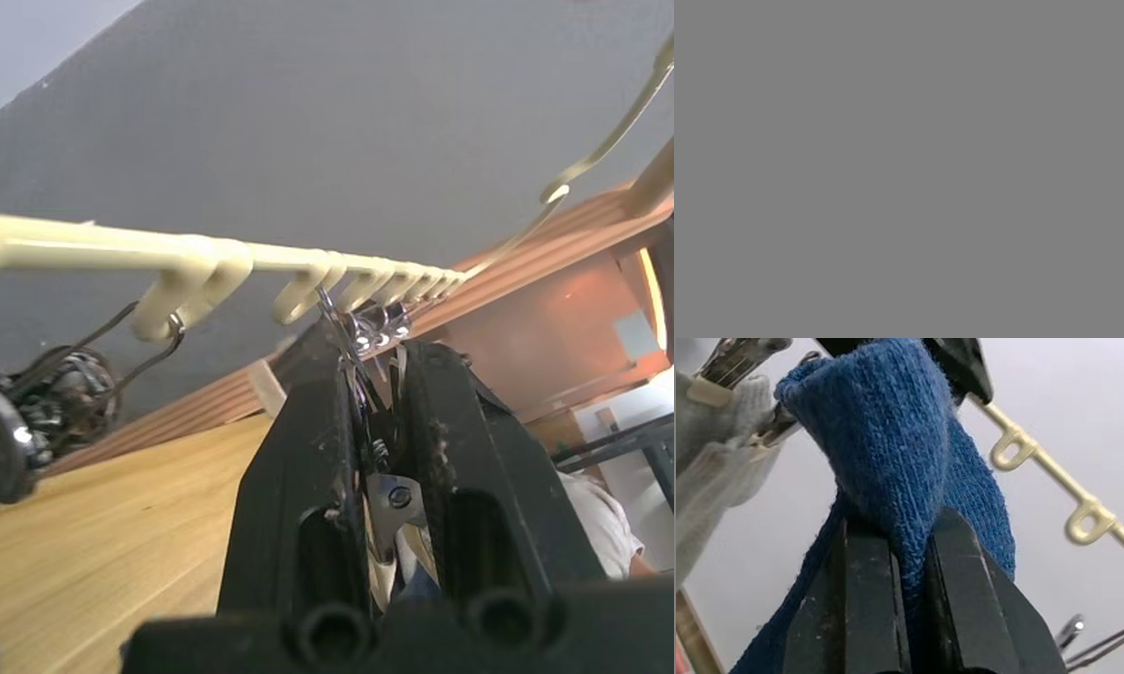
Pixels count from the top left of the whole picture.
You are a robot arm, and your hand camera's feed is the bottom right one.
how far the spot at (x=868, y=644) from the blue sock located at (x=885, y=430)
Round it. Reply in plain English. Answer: The estimated distance from the blue sock located at (x=885, y=430) to the spot at (x=868, y=644) is 3 centimetres.
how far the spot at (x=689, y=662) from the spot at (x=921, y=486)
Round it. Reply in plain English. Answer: The estimated distance from the spot at (x=921, y=486) to the spot at (x=689, y=662) is 120 centimetres.
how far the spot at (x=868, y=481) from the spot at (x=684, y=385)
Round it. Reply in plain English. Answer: The estimated distance from the spot at (x=684, y=385) to the spot at (x=868, y=481) is 13 centimetres.
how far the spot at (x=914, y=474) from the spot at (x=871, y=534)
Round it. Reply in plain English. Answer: The estimated distance from the spot at (x=871, y=534) to the spot at (x=914, y=474) is 1 centimetre.
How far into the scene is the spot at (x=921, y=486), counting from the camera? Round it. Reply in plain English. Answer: The spot at (x=921, y=486) is at a depth of 8 centimetres.
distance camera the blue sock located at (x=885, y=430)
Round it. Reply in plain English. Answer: The z-distance from the camera to the blue sock located at (x=885, y=430) is 7 centimetres.
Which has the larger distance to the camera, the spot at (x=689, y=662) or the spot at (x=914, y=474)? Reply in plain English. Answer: Checking the spot at (x=689, y=662) against the spot at (x=914, y=474), the farther from the camera turns out to be the spot at (x=689, y=662).
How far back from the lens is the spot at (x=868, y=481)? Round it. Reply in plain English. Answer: The depth of the spot at (x=868, y=481) is 8 centimetres.
